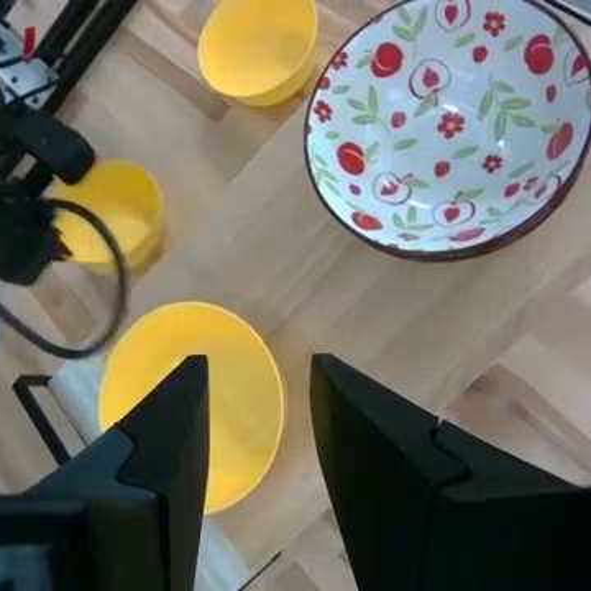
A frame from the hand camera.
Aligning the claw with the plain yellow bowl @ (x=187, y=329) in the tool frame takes 0.031m left and 0.078m down.
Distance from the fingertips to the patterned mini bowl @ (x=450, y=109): 0.226m.
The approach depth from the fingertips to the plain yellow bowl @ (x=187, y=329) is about 0.200m.
